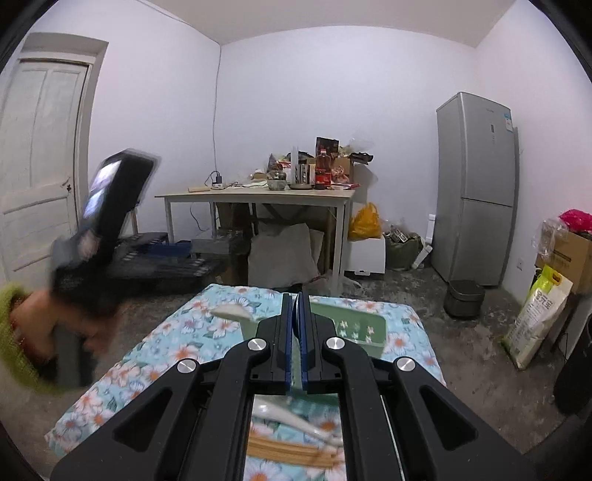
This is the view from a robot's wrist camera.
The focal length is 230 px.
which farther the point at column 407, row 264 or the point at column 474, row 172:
the point at column 407, row 264
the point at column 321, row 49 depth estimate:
1.84 meters
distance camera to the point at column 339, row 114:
2.02 meters
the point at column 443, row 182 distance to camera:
1.75 meters
